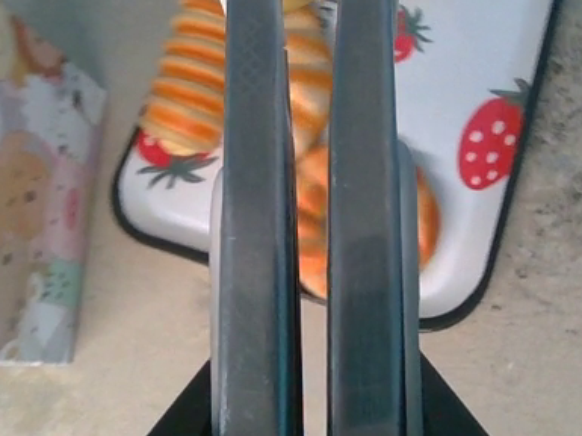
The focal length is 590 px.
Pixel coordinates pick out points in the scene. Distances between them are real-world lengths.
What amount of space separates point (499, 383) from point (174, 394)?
20.2 cm

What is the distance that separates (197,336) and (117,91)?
206mm

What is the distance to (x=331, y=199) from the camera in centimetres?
7.2

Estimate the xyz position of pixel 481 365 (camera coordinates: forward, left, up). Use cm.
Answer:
(35.2, -11.2, -8.6)

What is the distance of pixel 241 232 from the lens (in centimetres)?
7.1

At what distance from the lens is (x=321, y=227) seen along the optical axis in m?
0.363

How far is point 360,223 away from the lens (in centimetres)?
7.0

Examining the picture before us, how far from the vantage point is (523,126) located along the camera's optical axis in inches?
14.51

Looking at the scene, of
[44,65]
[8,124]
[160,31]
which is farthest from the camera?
[160,31]

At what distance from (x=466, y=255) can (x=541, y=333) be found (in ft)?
0.204

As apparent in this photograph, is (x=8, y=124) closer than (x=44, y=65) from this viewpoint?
Yes

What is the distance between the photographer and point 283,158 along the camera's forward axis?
0.074 meters

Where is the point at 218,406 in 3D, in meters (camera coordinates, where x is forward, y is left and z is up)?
(0.068, 0.008, -0.021)

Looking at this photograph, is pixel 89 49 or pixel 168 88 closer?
pixel 168 88

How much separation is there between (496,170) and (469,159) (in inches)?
0.75

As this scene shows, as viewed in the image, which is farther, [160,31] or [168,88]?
[160,31]

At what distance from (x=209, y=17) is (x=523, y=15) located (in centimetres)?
21.9

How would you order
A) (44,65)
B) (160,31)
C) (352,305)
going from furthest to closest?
(160,31), (44,65), (352,305)

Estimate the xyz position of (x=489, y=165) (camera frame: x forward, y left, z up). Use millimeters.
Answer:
(377, -128, 34)

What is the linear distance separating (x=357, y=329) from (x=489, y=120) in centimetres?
35.0

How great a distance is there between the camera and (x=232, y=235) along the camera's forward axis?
7.1cm

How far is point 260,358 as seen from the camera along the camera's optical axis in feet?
0.224

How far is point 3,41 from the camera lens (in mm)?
354
